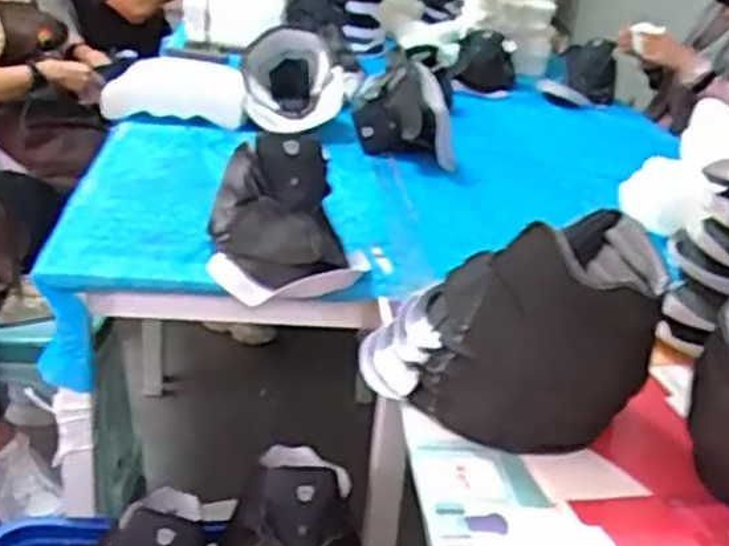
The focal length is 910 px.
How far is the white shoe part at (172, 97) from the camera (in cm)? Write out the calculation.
Edges: (102, 88), (244, 99)
Real span: about 26.4 cm
Apparent span = sqrt((244 - 102)^2 + (99 - 88)^2) = 142 px
Depth = focal length * real span / apparent span = 910 * 26.4 / 142 = 169.2 cm
